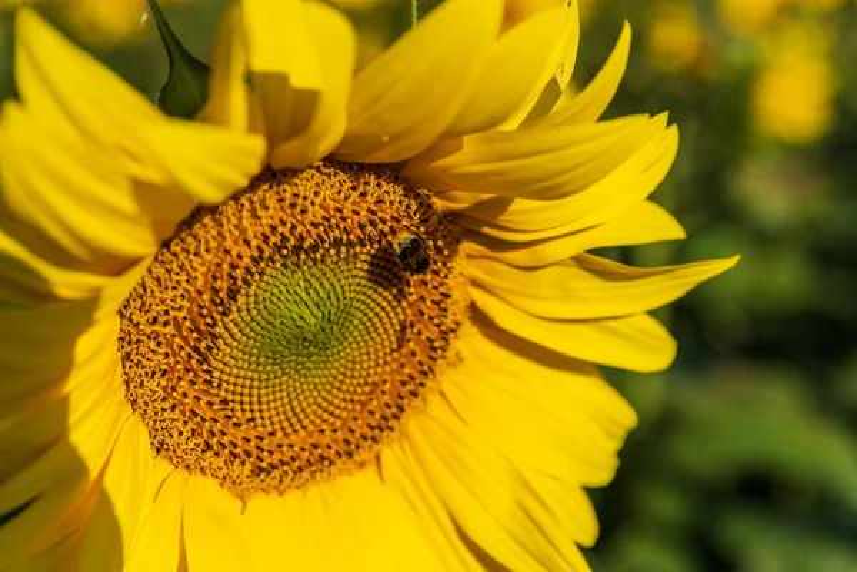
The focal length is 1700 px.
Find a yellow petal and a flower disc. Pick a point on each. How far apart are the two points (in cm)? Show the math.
Yellow petal: at (593, 286), depth ≈ 53.4 cm
Flower disc: at (292, 326), depth ≈ 51.4 cm
Difference across the image ≈ 9.4 cm
Depth difference = 53.4 - 51.4 = 2.0 cm
Straight-line distance = sqrt(difference across the image^2 + depth difference^2) = sqrt(9.4^2 + 2.0^2) = 9.6 cm
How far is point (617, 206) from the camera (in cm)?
51.1
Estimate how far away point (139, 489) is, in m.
0.492
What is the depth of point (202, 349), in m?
0.507
